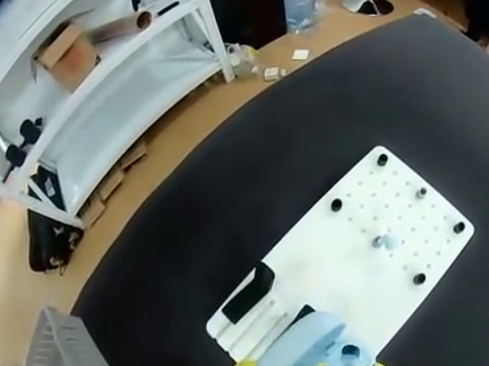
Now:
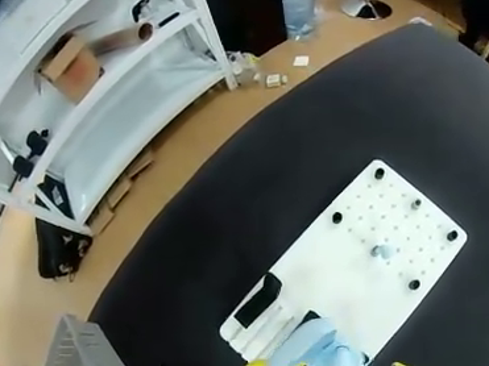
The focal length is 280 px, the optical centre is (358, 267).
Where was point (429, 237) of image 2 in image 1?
[434, 228]
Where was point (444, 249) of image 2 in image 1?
[451, 241]
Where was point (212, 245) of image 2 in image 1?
[201, 234]
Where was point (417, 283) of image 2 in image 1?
[422, 277]
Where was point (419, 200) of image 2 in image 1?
[424, 189]
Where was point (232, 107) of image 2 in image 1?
[228, 99]
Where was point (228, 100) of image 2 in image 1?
[224, 93]
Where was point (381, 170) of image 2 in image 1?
[384, 156]
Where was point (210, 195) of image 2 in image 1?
[200, 181]
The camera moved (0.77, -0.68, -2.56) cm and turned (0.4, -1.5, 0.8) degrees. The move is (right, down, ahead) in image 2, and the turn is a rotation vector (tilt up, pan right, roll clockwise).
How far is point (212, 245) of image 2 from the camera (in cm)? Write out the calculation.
Same point in image 1: (201, 234)
Lens distortion: too large to triangulate
Estimated depth: about 32.0 cm
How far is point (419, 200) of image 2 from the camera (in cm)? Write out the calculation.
Same point in image 1: (424, 189)
Lens distortion: small
Without the rotation = (424, 189) rotated by (-0.4, 1.5, -0.8) degrees = (431, 190)
Shift in x = 431 - 419 = 12 px
Pixels from centre = 431 - 358 = 73 px
Depth = (focal length * move right - pixels from centre * move ahead) / shift = (280 * 0.77 - 73 * (-2.56)) / 12 = (215.6 - (-186.88)) / 12 = 402.48 / 12 = 33.5 cm
